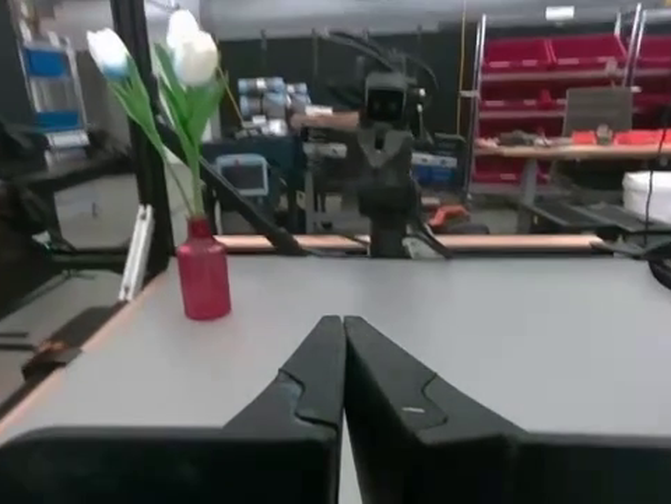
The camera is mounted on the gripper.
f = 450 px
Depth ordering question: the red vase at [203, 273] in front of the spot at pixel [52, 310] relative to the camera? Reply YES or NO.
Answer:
YES.
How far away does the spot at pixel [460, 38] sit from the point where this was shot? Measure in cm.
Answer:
Close to 431.2 cm.
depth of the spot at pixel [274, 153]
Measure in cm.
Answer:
Its depth is about 264.2 cm.
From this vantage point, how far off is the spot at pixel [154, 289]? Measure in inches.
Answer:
Close to 24.8 in.
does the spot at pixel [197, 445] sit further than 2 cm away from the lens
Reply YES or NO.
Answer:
YES.
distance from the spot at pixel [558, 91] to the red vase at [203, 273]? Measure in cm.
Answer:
I'd say 445.8 cm.
